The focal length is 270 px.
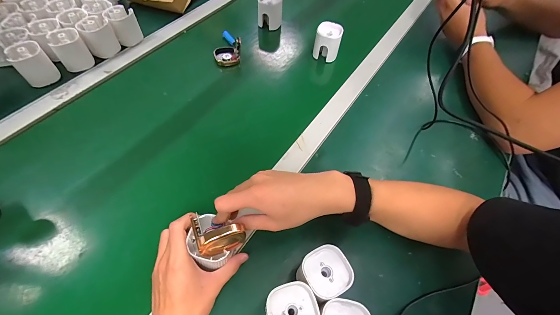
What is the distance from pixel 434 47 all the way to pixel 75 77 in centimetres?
82.9

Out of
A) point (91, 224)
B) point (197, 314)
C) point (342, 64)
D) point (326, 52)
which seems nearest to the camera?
point (197, 314)

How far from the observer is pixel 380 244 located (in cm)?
39.6

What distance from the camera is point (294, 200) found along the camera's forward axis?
0.31 m

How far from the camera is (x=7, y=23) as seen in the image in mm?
552

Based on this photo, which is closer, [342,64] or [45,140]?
[45,140]

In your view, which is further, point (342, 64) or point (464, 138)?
point (342, 64)

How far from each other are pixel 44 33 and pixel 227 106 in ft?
1.28

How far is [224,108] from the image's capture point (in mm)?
548

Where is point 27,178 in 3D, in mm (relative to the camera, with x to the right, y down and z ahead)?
(-408, 33, 434)

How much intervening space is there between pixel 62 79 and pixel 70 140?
0.18 metres

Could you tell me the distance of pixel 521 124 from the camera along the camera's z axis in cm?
47.2

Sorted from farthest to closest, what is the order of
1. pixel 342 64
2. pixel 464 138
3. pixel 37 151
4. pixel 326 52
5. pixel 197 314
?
pixel 342 64 > pixel 326 52 > pixel 464 138 > pixel 37 151 > pixel 197 314

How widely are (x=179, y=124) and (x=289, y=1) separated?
2.045ft

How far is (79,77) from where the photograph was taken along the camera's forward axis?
0.56 meters

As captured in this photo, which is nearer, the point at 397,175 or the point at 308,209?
the point at 308,209

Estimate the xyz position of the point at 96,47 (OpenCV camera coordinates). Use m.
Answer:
(-0.392, -0.235, 0.573)

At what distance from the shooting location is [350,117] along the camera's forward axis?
53.6 cm

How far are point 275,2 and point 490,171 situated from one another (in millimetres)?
588

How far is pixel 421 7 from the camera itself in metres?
0.78

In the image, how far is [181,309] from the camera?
0.29 m

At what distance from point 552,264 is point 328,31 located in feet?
1.78

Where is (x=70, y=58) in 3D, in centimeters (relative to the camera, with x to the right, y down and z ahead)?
(-42.4, -20.1, 54.4)
